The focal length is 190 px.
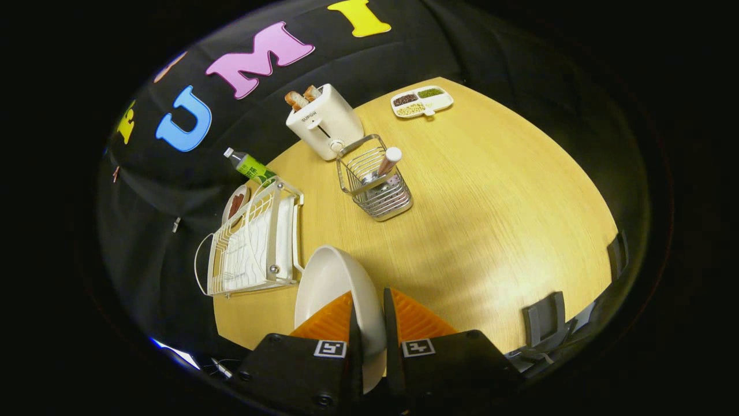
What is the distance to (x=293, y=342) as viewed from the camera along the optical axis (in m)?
0.062

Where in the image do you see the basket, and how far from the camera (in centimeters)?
(375, 185), 22.9 centimeters

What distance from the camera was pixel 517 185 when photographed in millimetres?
225

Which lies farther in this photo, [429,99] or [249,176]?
[249,176]

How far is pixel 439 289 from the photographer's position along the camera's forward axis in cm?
22.2

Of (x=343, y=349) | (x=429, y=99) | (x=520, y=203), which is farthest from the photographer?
(x=429, y=99)

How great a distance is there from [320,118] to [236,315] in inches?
26.77

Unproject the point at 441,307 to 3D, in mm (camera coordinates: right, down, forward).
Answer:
(87, 137, 208)

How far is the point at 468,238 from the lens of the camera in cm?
23.4

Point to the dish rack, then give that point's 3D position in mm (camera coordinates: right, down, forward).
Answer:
(254, 242), at (-333, 87, 444)

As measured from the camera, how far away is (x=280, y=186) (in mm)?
374

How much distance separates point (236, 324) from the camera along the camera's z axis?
37.6cm

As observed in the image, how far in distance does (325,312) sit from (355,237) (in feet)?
0.730

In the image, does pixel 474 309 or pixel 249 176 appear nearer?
pixel 474 309

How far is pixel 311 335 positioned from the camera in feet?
0.251

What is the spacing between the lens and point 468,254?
0.736 ft

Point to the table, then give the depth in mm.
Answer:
[491, 219], 228 mm

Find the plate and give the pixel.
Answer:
(332, 283)

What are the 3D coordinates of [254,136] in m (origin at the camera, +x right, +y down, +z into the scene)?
(-0.485, -0.369, 0.583)

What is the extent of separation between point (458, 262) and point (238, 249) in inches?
23.41

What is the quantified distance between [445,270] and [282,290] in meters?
0.331
